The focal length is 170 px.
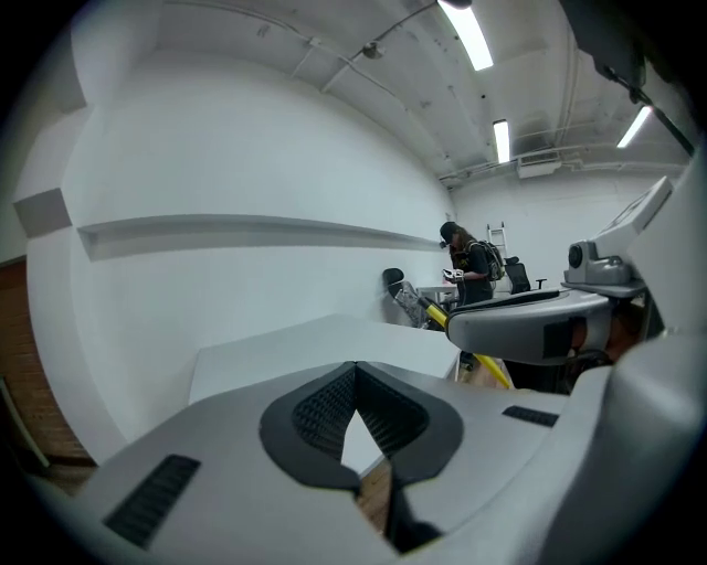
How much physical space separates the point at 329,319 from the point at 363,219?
93.0 centimetres

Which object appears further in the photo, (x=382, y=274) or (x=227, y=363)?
(x=382, y=274)

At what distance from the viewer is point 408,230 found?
78.59 inches

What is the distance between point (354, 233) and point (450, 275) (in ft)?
3.215

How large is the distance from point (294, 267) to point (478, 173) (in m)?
4.343

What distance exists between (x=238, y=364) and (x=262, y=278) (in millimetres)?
568

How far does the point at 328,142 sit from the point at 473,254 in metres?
1.622

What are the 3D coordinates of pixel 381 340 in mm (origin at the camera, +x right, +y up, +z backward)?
(134, -291, -772)

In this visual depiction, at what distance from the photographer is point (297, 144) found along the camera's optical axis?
101.9cm

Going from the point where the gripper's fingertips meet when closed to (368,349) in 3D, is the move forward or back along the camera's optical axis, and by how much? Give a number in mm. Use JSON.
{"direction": "forward", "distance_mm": 593}

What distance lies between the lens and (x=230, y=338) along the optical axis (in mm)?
848

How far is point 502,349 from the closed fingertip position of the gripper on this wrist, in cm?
8.7

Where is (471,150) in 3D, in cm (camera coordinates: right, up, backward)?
(222.6, 247.7, -228.8)

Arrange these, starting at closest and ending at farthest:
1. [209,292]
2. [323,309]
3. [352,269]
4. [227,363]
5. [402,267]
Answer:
[227,363], [209,292], [323,309], [352,269], [402,267]

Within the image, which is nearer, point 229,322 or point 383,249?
point 229,322

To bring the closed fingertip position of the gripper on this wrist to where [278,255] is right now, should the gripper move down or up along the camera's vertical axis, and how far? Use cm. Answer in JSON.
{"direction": "up", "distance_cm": 22.8}

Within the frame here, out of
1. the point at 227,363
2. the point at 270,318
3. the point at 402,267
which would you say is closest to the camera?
the point at 227,363

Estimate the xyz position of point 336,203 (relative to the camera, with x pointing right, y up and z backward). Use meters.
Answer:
(-0.141, 0.617, -1.257)

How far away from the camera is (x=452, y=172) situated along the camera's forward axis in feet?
9.581

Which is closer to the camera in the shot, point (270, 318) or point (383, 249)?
point (270, 318)

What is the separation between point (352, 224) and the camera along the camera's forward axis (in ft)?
4.487

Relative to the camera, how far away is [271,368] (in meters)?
0.597

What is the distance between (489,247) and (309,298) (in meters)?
1.675

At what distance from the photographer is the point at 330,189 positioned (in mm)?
1226

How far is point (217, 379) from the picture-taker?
48.4 cm

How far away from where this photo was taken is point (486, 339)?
0.081 m

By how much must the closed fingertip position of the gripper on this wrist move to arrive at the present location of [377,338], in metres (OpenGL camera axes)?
(0.109, -0.238, -0.696)
